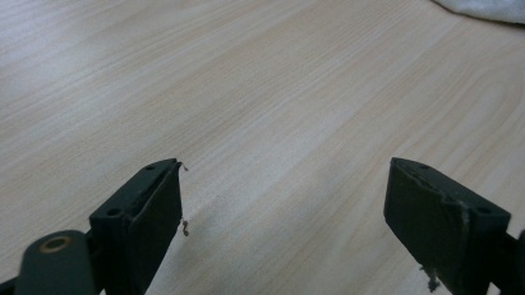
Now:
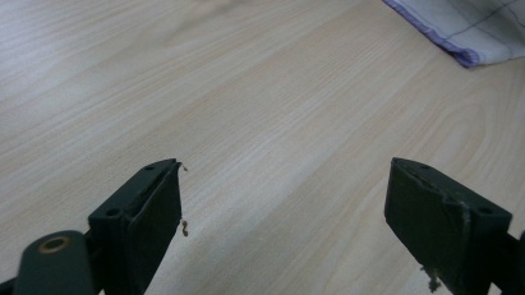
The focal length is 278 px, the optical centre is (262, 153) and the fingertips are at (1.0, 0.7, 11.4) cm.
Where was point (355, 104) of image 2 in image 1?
[379, 64]
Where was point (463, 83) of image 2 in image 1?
[498, 44]
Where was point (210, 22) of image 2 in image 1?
out of view
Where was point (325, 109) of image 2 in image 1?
[346, 69]
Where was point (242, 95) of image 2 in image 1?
[260, 54]
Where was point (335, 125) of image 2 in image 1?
[358, 85]
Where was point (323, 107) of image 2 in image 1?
[345, 67]
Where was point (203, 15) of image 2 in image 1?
out of view
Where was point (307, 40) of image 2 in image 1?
[327, 1]
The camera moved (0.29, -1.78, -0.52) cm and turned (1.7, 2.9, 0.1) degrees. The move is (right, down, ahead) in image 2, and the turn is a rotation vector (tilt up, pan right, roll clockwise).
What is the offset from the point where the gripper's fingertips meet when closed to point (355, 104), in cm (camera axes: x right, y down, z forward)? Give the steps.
In image 1: (379, 64)
Lens distortion: small
With the camera's turn undone = (379, 64) rotated by (-1.7, -2.9, -0.1) degrees = (362, 74)
Shift in y = 74 - 104 = -30 px
Pixels from centre = 74 - 153 = -79 px
Depth = (focal length * move down - pixels from centre * move ahead) / shift = (278 * (-1.78) - (-79) * (-0.52)) / (-30) = (-494.84 - 41.08) / (-30) = -535.92 / (-30) = 17.9 cm
Right of the camera = (x - centre x) * depth / focal length = (355 - 262) * 17.9 / 278 = 6.0 cm
Down from the camera = (y - centre y) * depth / focal length = (104 - 153) * 17.9 / 278 = -3.2 cm
Offset = (right, down, depth) - fingertips = (6.0, -3.2, 17.9) - (1.0, 0.7, 11.4) = (5.0, -3.9, 6.5) cm
Would closing now pinch that exact spot? no
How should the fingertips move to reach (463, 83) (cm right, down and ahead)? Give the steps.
In image 1: (498, 44)
Lens distortion: small
With the camera's turn undone = (498, 44) rotated by (-1.7, -2.9, -0.1) degrees = (472, 57)
Shift in y = 57 - 83 = -26 px
Pixels from centre = 57 - 153 = -96 px
Depth = (focal length * move down - pixels from centre * move ahead) / shift = (278 * (-1.78) - (-96) * (-0.52)) / (-26) = (-494.84 - 49.92) / (-26) = -544.76 / (-26) = 21.0 cm
Right of the camera = (x - centre x) * depth / focal length = (463 - 262) * 21.0 / 278 = 15.2 cm
Down from the camera = (y - centre y) * depth / focal length = (83 - 153) * 21.0 / 278 = -5.3 cm
Offset = (right, down, depth) - fingertips = (15.2, -5.3, 21.0) - (1.0, 0.7, 11.4) = (14.2, -6.0, 9.6) cm
Would closing now pinch that exact spot? no
